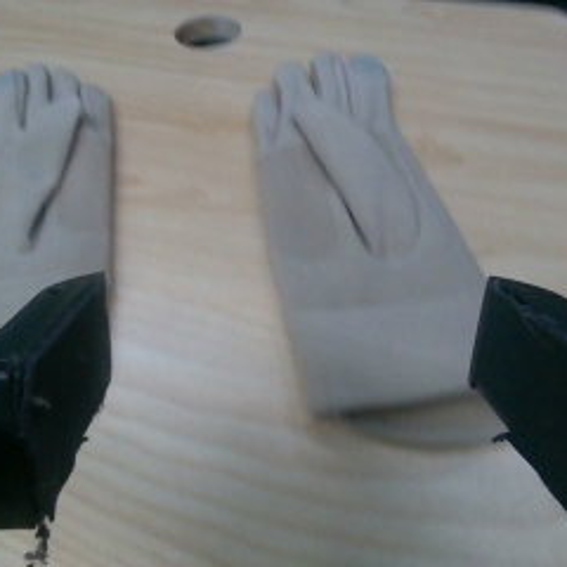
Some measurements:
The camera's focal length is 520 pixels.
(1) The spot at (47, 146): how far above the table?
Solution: Its height is 1.8 centimetres.
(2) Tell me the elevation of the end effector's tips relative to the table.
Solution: I'd estimate 9.2 centimetres.
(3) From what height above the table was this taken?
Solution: It's 18.5 centimetres up.
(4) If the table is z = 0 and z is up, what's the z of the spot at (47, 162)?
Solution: It's 1.6 centimetres up.
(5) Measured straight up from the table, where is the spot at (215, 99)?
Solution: Its height is 0.0 centimetres.
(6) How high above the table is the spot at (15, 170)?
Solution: It's 1.7 centimetres up.
